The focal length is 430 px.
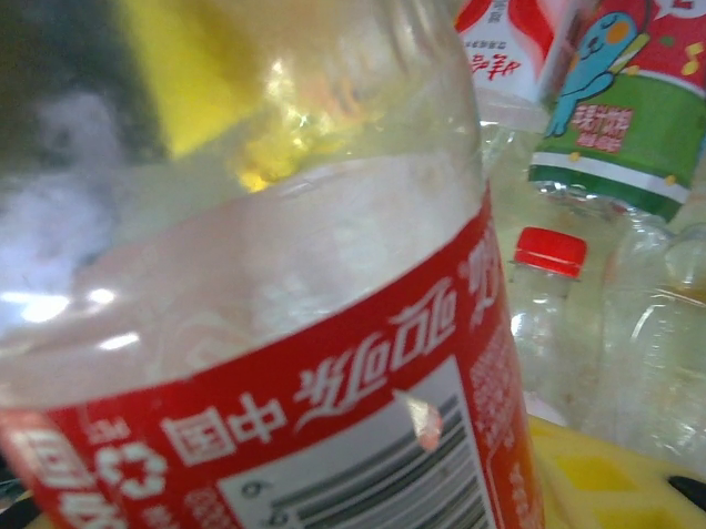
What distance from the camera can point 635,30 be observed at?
0.16m

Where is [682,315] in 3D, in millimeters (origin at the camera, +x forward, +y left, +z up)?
(191, -148, -23)

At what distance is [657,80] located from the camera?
155 millimetres

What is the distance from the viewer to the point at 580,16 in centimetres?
18.7

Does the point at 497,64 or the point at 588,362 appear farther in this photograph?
the point at 588,362

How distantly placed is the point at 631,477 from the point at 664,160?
5.53 inches

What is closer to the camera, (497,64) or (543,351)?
(497,64)

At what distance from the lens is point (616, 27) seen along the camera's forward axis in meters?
0.17

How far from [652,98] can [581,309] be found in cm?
10.5

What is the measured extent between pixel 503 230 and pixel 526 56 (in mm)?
94

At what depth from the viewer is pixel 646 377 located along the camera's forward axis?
197 millimetres

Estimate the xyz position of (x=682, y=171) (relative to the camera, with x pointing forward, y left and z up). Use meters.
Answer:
(0.161, -0.125, 0.035)

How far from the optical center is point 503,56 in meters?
0.19

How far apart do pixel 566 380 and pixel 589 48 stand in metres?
0.15

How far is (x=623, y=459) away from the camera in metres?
0.07

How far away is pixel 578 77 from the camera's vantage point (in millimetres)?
175

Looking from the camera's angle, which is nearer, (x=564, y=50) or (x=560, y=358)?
(x=564, y=50)

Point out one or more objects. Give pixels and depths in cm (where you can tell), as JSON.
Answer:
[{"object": "green-and-red labelled bottle", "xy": [619, 122], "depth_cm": 16.0}, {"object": "red label", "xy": [332, 420]}]
